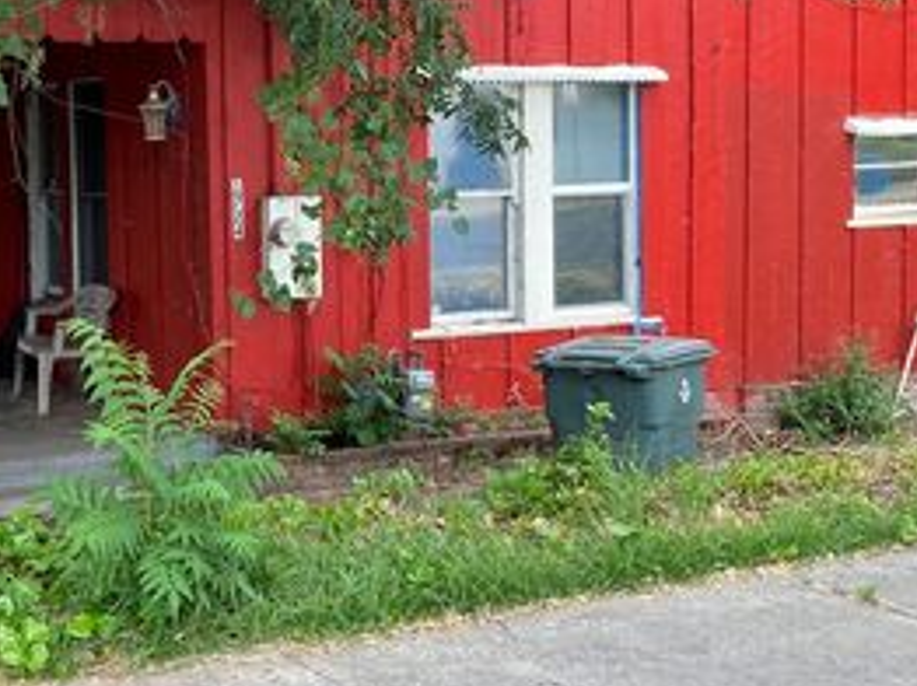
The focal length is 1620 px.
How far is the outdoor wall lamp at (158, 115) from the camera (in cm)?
966.4
